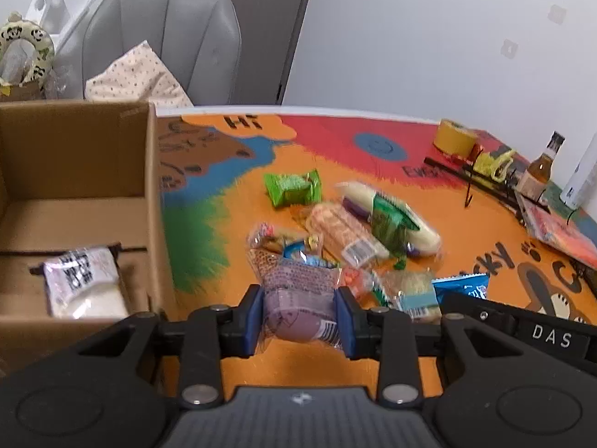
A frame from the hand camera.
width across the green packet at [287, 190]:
29 mm
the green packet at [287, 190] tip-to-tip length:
55 mm
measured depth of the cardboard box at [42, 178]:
241 mm
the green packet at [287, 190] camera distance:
334 mm
